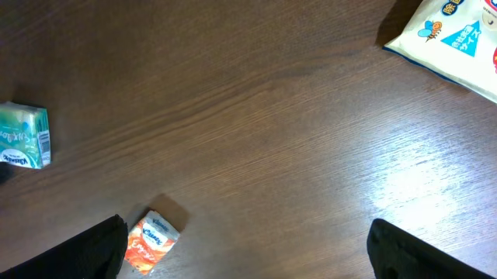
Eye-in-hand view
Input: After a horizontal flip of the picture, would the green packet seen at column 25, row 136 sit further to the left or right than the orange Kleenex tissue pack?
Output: right
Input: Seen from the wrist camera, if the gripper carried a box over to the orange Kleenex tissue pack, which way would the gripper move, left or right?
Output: left
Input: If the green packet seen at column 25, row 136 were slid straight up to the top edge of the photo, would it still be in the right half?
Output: no
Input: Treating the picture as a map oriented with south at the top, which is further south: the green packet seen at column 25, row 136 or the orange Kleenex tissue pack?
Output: the green packet
